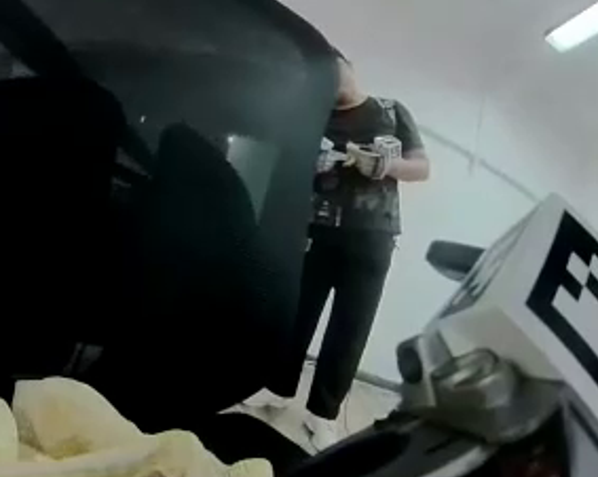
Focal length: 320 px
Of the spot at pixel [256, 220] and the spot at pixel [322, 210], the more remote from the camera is the spot at pixel [322, 210].
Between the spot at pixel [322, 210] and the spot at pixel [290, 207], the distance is 1.044 metres.
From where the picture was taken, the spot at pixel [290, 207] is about 0.391 metres away.
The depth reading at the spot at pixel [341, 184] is 1.411 metres.
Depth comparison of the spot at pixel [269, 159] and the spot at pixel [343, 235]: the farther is the spot at pixel [343, 235].
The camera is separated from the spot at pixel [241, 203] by 0.340 metres.
